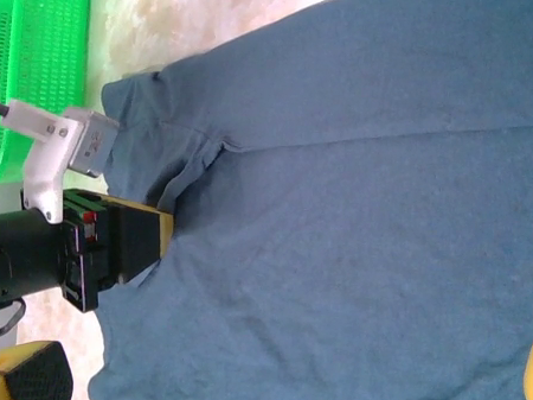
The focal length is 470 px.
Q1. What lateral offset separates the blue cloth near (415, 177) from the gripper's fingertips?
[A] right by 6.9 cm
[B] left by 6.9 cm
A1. [A]

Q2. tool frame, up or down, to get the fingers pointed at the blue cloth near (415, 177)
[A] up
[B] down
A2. [B]

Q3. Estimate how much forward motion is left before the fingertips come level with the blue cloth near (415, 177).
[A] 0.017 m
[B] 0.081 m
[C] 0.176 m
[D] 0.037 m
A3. [C]

